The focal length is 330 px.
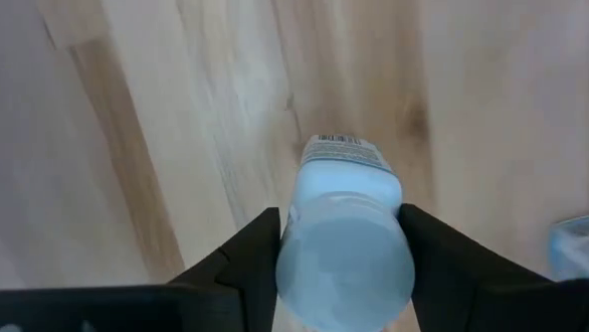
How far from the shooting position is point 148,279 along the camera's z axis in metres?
0.24

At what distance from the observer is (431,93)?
184 millimetres

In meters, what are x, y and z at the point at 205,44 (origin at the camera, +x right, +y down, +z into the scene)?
(-0.052, -0.071, 0.193)

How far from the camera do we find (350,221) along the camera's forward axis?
85 mm

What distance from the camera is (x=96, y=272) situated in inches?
9.49

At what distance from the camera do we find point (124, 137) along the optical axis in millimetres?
213

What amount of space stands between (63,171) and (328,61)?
19.1 centimetres

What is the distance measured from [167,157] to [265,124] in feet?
0.23

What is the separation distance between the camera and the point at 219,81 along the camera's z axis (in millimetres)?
197

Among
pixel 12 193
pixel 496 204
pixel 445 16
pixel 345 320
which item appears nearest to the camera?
pixel 345 320

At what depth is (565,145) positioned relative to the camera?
181 millimetres

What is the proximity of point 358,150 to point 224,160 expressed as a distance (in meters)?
0.11

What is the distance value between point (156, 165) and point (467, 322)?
0.655 feet

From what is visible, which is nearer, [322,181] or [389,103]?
[322,181]

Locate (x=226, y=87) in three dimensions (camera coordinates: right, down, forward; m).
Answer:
(-0.041, -0.047, 0.198)

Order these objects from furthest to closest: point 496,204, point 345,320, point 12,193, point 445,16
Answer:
1. point 12,193
2. point 496,204
3. point 445,16
4. point 345,320

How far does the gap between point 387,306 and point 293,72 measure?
0.14 meters

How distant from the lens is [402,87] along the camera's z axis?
185 mm

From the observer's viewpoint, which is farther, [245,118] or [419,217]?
[245,118]

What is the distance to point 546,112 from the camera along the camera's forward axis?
0.586 feet

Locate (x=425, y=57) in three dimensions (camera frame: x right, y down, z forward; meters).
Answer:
(0.074, -0.061, 0.180)

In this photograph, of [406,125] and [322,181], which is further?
[406,125]

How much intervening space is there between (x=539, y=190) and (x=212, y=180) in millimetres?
202
